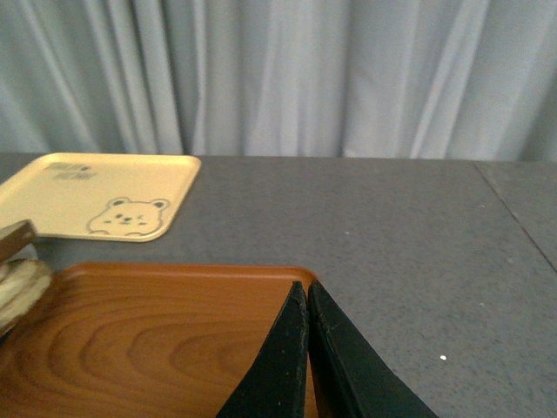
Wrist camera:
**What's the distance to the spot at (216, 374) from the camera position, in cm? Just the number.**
30.9

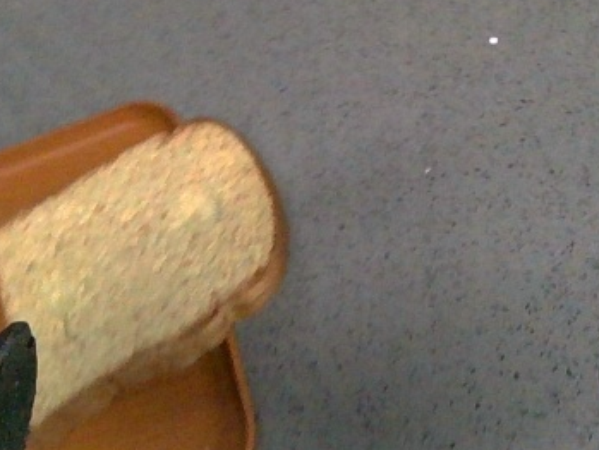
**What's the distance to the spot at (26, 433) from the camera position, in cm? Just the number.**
9.6

